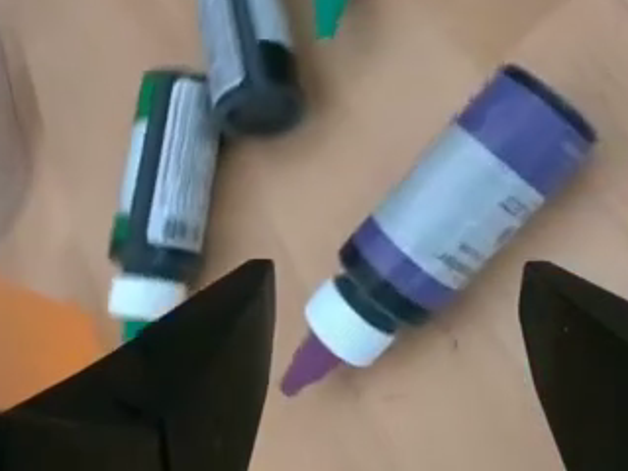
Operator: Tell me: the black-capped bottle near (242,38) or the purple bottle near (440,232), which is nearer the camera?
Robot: purple bottle
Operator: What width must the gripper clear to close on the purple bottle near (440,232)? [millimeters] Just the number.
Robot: 33
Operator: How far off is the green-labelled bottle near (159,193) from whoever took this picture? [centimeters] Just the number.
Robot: 23.6
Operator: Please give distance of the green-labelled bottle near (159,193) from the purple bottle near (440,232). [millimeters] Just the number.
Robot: 114
